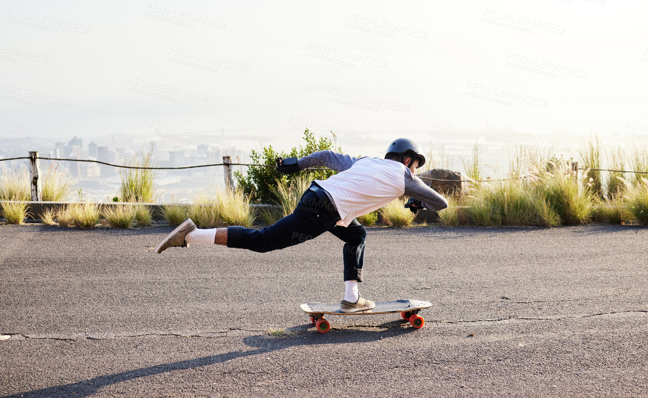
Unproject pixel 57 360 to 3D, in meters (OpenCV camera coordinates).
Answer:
(-2.06, 1.25, 3.82)

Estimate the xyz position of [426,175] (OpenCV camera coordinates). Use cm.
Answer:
(268, -62, 1295)

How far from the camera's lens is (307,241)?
28.2ft

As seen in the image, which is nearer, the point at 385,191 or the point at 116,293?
the point at 385,191

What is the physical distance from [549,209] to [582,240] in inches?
67.7

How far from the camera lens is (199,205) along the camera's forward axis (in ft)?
33.6

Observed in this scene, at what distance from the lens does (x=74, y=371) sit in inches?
143

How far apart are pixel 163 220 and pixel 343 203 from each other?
7.34 meters

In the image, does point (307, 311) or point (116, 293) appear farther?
point (116, 293)

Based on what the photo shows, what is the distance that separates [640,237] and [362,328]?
23.0 ft

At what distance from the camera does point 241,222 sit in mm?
9883

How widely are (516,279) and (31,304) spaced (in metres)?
5.64

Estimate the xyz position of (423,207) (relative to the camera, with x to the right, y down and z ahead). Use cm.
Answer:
(90, 8, 447)

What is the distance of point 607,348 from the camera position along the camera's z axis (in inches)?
161

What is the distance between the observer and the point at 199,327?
454 cm

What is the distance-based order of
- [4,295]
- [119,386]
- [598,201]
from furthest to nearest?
1. [598,201]
2. [4,295]
3. [119,386]

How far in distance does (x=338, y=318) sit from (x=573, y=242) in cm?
561

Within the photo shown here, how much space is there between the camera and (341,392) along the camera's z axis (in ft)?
11.0

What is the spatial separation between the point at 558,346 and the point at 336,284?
2.61 meters

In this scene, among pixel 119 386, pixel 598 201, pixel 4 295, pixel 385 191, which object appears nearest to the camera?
pixel 119 386

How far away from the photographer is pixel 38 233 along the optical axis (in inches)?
352

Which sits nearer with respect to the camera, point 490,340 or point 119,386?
point 119,386

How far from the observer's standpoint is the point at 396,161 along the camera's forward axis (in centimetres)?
424
